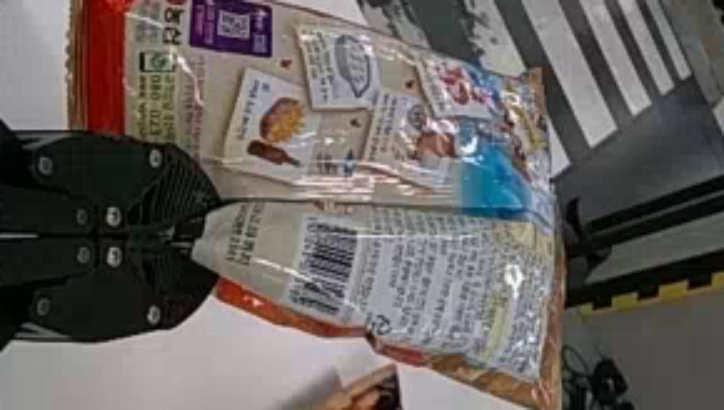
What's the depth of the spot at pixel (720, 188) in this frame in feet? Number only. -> 6.9
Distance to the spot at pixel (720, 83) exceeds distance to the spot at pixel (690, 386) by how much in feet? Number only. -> 11.1
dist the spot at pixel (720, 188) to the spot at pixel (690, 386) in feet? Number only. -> 2.6
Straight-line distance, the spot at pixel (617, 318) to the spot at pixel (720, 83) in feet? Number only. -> 14.8
